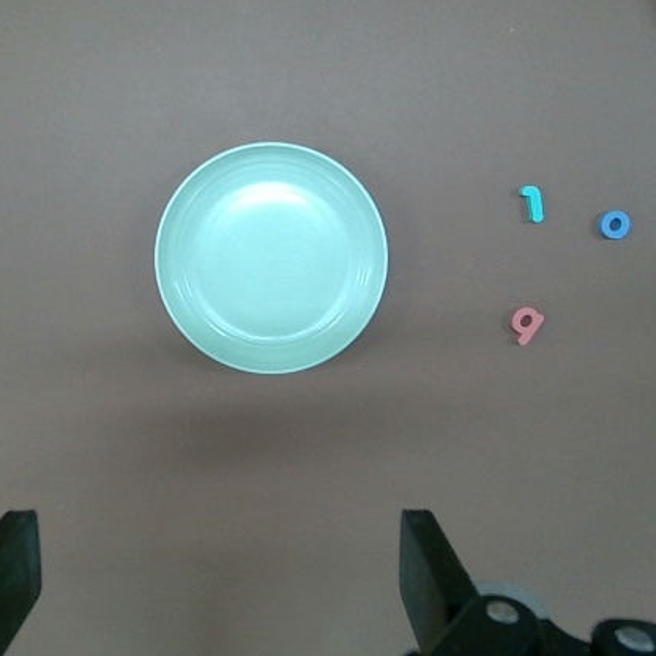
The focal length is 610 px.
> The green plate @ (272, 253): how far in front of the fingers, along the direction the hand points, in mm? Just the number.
382
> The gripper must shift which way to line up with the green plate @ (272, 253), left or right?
right
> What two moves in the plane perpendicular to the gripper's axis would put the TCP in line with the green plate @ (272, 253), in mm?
right 20, then up 64
